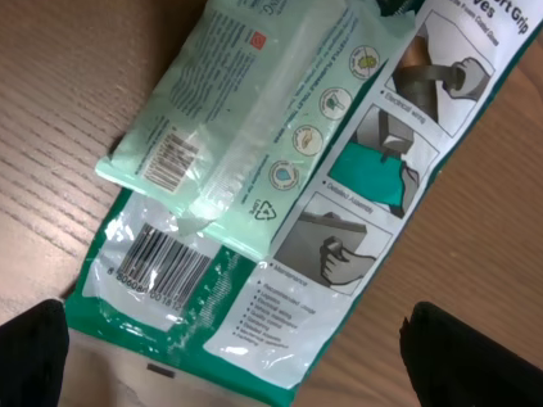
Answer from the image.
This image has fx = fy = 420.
1. how much up/down does the arm need to go, in the gripper frame, to face the pale green pack at <288, 45> straight on
[1] 5 centimeters up
[2] 5 centimeters down
[1] 5 centimeters up
2. How far must the end effector move forward until its tips are level with the pale green pack at <288, 45>?
[1] 5 centimeters
[2] 9 centimeters
[2] 9 centimeters
3. How far do I shift left or right to line up with the pale green pack at <288, 45>?
[1] 2 centimeters to the right
[2] 2 centimeters to the left
[1] 2 centimeters to the right
